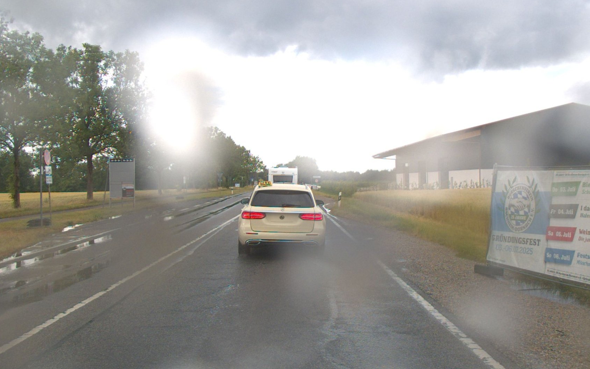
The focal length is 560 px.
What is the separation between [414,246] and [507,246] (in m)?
4.60

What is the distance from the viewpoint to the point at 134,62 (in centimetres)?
5006

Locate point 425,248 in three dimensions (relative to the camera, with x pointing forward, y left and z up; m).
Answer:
(14.40, -3.33, -1.55)

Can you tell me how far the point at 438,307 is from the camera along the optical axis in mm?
7090

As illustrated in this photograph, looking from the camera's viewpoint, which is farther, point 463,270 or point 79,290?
point 463,270

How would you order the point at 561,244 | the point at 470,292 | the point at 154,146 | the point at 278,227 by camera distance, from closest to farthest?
the point at 470,292 → the point at 561,244 → the point at 278,227 → the point at 154,146

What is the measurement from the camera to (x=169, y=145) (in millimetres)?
75234

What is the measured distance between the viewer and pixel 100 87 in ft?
179

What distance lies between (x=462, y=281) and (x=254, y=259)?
3859 millimetres

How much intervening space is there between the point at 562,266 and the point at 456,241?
5.99 metres

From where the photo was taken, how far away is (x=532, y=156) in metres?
70.0

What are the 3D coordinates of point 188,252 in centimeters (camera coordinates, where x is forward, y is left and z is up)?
(1216, 229, -141)

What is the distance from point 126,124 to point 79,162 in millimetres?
6311

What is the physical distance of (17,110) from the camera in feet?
117

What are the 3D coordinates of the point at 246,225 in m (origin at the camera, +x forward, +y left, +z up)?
(10.89, 0.95, -0.75)

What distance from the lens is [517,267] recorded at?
9954 mm

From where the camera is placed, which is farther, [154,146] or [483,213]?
[154,146]

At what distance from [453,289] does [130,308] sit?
184 inches

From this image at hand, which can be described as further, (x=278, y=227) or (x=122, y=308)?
(x=278, y=227)

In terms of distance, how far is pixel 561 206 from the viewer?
360 inches

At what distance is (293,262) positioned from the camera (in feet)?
35.6

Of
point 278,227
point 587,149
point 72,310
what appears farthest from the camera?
point 587,149

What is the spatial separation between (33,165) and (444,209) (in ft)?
129
